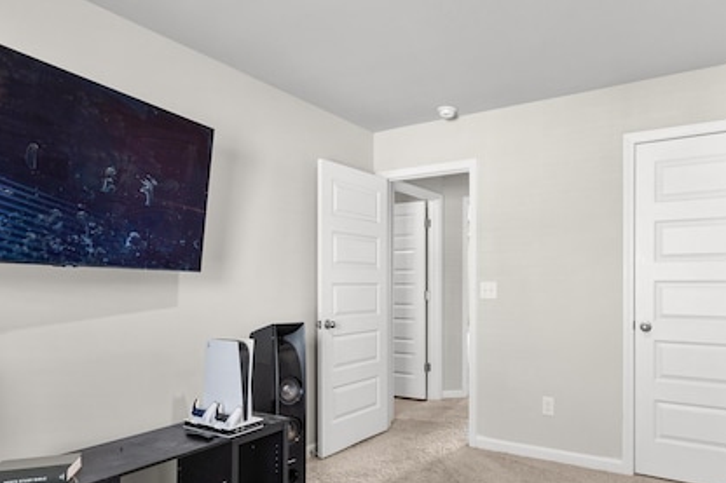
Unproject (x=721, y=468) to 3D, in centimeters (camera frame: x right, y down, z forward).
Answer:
(209, 132, 264)

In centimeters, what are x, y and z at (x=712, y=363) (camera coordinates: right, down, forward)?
(206, 71, 273)

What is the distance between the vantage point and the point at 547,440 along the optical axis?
10.7 feet

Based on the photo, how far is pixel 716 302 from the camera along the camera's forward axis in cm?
274

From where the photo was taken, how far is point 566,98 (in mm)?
3389

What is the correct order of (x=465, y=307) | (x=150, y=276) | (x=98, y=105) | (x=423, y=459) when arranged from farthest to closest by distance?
(x=465, y=307) > (x=423, y=459) > (x=150, y=276) > (x=98, y=105)

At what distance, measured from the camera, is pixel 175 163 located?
8.20 ft

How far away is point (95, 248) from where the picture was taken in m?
2.20

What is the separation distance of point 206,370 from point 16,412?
737 millimetres

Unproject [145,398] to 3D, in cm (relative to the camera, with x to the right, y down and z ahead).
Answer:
(-106, 78, 257)

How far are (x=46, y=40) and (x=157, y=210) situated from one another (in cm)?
80

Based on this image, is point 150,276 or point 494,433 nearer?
point 150,276

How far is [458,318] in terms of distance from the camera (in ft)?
17.4

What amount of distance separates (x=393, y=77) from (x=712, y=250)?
216 centimetres

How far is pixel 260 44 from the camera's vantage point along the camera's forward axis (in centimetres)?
285

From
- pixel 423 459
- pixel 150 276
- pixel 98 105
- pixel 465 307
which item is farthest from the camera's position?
pixel 465 307

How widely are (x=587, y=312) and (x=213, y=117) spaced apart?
8.44 feet

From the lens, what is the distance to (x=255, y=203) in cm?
324

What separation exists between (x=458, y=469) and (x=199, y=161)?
2.38m

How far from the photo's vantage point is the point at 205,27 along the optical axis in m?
2.70

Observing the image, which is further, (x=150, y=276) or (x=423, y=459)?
(x=423, y=459)

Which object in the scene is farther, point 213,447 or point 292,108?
point 292,108

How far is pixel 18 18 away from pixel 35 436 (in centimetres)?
170
